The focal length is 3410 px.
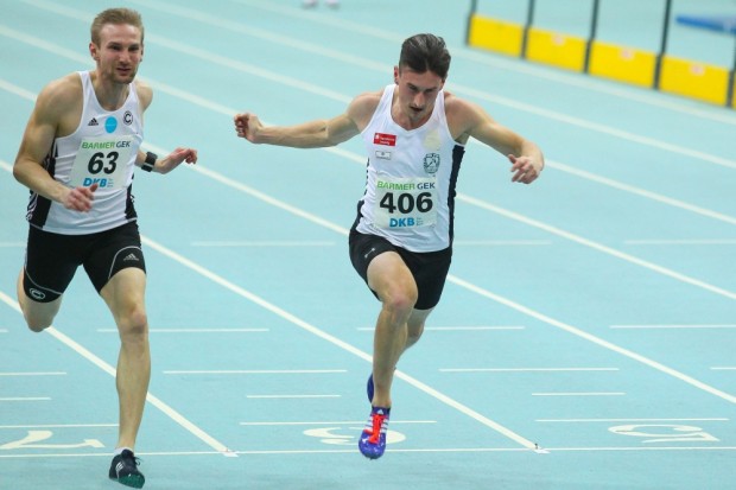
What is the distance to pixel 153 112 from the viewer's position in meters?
35.7

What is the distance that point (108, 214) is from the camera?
49.5 ft

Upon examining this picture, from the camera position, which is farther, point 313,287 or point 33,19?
point 33,19

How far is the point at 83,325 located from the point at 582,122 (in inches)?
629

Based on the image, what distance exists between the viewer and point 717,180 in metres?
30.7

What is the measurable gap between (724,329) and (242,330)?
10.0 feet

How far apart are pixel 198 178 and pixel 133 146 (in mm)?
14843

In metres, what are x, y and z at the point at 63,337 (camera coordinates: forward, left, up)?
(20.27, 1.81, -0.55)

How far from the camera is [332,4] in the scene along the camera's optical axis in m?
53.3

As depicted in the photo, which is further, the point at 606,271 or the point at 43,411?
the point at 606,271

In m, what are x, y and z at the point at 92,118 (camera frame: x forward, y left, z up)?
(14.77, 1.20, 0.55)

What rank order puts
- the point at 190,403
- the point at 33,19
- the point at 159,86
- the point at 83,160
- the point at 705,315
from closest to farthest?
the point at 83,160 < the point at 190,403 < the point at 705,315 < the point at 159,86 < the point at 33,19

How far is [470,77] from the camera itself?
136 feet

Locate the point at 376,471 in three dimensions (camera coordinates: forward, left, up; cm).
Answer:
(1566, -4, -104)

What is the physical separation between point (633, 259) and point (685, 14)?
28023 millimetres

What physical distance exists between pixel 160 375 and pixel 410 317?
277 centimetres

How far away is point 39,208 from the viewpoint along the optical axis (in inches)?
597

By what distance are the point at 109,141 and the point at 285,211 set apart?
12.6 m

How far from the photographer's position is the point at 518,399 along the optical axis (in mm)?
18187

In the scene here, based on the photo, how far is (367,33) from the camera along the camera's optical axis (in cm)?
4841

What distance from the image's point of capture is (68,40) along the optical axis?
1753 inches

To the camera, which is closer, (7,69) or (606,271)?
(606,271)

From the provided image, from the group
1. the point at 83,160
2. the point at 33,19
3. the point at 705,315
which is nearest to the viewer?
the point at 83,160
